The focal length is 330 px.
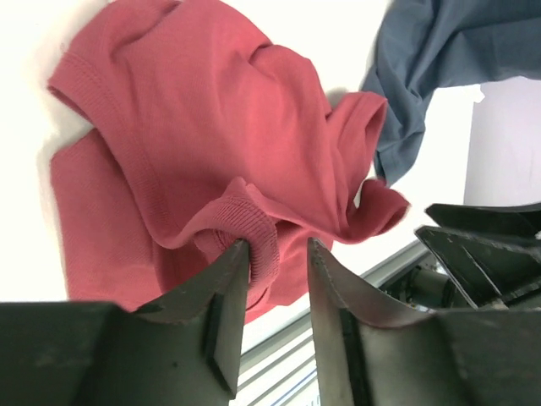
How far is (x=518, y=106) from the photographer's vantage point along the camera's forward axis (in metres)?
0.648

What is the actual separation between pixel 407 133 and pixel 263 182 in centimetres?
21.3

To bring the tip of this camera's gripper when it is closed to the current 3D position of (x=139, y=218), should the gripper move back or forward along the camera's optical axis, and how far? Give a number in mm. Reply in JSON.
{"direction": "forward", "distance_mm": 61}

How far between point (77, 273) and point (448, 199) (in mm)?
670

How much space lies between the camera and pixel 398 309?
0.233 feet

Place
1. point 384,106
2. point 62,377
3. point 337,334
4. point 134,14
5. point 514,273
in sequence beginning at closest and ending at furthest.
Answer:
point 62,377
point 337,334
point 134,14
point 514,273
point 384,106

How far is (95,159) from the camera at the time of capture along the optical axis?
18.9 centimetres

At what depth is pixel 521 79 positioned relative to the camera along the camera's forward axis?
636 millimetres

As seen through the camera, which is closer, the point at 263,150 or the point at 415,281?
the point at 263,150

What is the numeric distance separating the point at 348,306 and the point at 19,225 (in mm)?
196

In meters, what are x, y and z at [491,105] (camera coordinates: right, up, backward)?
(0.446, 0.202, -0.672)

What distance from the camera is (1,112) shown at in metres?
0.172

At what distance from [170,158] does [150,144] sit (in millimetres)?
16

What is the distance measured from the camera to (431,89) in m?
0.461

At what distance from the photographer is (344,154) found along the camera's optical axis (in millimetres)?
344

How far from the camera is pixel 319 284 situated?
99mm

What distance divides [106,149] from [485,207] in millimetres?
328

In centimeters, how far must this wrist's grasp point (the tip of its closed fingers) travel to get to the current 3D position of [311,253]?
3.0

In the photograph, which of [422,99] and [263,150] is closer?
[263,150]

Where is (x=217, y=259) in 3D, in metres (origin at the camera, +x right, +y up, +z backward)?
(-0.020, -0.019, -0.115)

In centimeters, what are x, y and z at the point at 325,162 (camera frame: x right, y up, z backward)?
(4.8, 3.8, -30.8)

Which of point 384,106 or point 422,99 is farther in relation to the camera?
point 422,99

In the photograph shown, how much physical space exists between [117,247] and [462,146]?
27.41 inches

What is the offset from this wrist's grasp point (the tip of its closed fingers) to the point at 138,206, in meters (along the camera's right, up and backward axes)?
(-0.086, 0.017, -0.056)

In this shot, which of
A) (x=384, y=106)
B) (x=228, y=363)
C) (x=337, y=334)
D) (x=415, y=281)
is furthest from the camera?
(x=415, y=281)

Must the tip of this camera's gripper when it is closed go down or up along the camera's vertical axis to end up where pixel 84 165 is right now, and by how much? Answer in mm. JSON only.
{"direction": "up", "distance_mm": 41}

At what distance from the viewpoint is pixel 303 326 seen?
390mm
